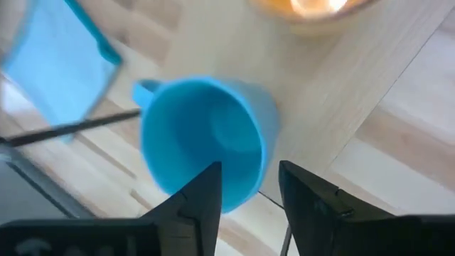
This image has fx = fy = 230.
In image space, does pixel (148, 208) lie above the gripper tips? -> No.
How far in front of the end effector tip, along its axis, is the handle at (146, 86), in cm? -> Approximately 6.7 centimetres.
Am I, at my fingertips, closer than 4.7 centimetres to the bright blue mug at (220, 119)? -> no
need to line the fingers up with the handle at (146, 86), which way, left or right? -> The answer is left.
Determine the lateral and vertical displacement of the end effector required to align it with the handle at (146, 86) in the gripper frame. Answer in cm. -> Go 6.8 centimetres left and 2.7 centimetres up.
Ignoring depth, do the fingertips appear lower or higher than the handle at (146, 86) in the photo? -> The fingertips are lower in the photo.
